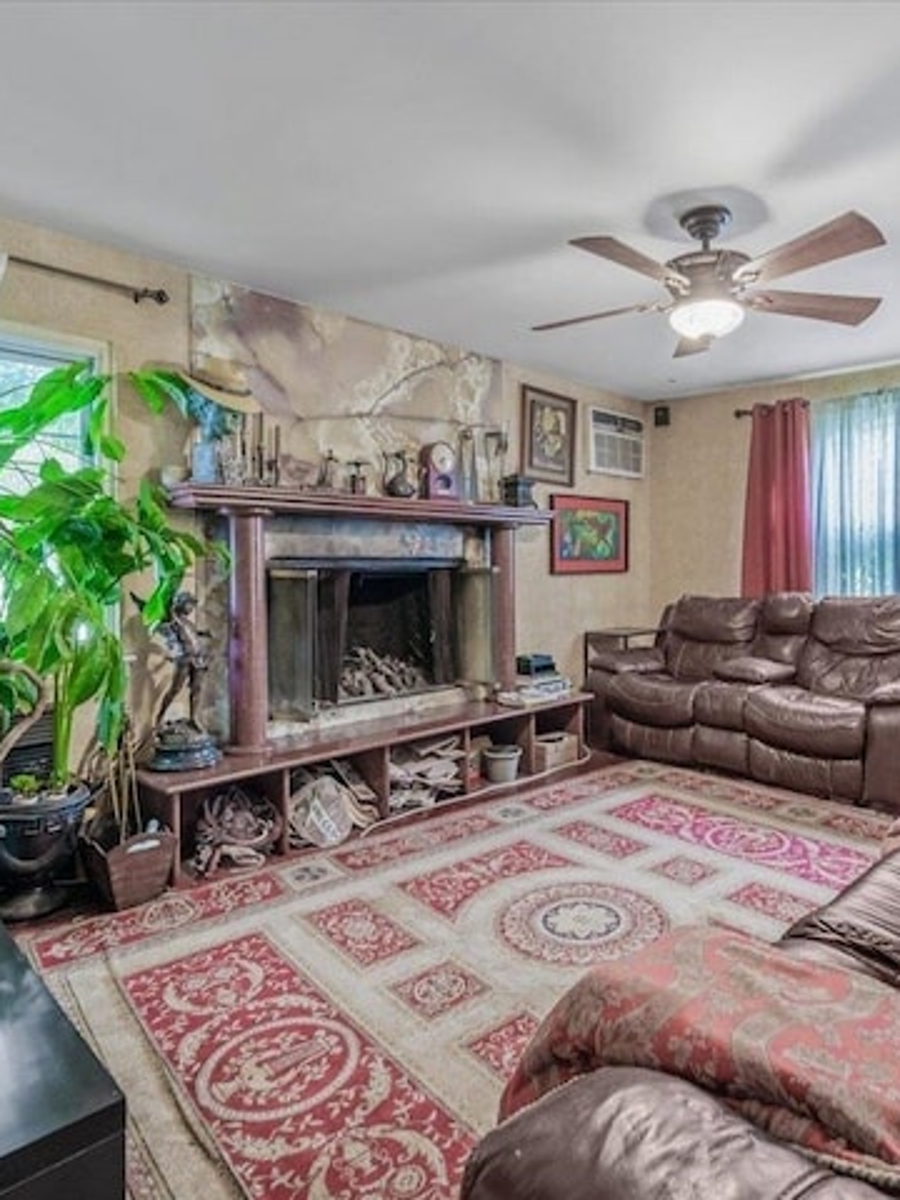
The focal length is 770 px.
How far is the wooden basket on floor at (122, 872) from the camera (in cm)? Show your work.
Edge pixels: (83, 865), (175, 865)
Physical span ~ 32.3 cm
Span in pixels = 175 - 83 = 92 px
Depth = focal length * physical span / span in pixels = 770 * 32.3 / 92 = 270.3 cm
